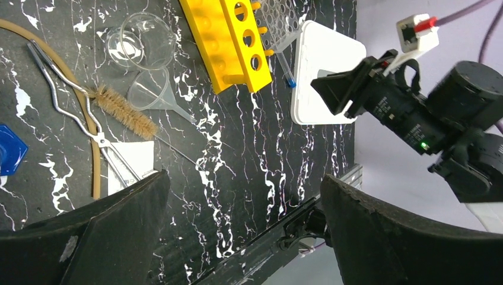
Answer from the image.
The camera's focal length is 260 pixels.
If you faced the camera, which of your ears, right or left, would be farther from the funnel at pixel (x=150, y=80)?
left
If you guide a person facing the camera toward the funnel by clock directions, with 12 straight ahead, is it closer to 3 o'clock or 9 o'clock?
3 o'clock
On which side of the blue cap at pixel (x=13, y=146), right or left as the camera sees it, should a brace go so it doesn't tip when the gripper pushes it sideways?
left
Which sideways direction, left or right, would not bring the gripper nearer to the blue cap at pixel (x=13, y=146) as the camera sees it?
right
